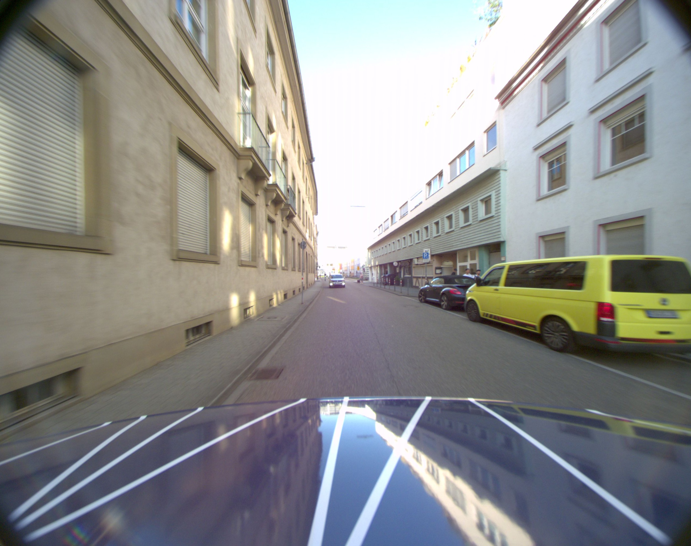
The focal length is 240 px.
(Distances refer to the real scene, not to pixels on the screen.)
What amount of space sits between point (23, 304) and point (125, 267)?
116cm

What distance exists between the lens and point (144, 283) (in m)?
3.72

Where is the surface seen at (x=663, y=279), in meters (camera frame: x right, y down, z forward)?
(5.15, 0.06, 3.94)

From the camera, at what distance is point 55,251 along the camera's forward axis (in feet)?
8.33

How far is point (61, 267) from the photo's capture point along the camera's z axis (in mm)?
2630

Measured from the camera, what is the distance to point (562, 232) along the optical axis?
8.44m

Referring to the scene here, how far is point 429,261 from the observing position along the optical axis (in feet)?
62.8

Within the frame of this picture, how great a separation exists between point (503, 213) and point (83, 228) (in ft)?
44.5

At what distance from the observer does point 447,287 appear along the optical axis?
405 inches

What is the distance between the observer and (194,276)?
16.4 feet

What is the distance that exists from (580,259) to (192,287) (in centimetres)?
1112

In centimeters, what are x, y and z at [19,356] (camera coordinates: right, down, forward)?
(-306, 75, 227)

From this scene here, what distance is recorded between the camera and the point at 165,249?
13.6ft

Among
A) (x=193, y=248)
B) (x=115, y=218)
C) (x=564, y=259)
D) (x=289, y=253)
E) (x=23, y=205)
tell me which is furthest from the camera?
(x=289, y=253)

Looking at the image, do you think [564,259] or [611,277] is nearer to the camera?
[611,277]

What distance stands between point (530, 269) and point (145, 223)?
7.65 meters

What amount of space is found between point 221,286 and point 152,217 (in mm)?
2523

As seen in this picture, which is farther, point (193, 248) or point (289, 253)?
point (289, 253)

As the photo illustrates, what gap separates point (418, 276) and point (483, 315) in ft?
51.7

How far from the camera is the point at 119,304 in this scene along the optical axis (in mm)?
3304

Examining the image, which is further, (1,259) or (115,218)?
(115,218)

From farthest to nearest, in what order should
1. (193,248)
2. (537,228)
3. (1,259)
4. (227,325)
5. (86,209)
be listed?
(537,228), (227,325), (193,248), (86,209), (1,259)

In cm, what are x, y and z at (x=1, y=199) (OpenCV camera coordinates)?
(-328, -73, 231)
